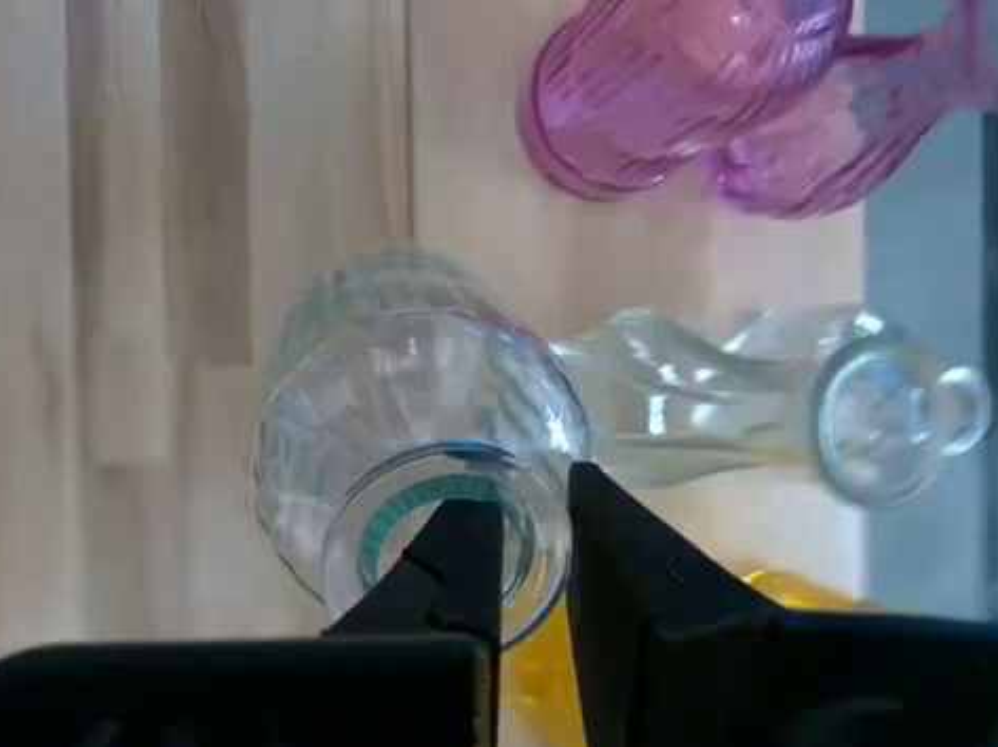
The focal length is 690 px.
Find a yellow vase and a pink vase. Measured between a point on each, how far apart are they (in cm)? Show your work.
Yellow vase: at (539, 663), depth ~ 25.2 cm
Pink vase: at (988, 62), depth ~ 16.7 cm
Difference in the image plane ~ 20.9 cm
Depth difference = 25.2 - 16.7 = 8.5 cm
Total distance = sqrt(difference in the image plane**2 + depth difference**2) = sqrt(20.9**2 + 8.5**2) = 22.6 cm
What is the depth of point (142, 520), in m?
0.355
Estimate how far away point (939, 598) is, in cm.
155.7
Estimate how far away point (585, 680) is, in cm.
8.7
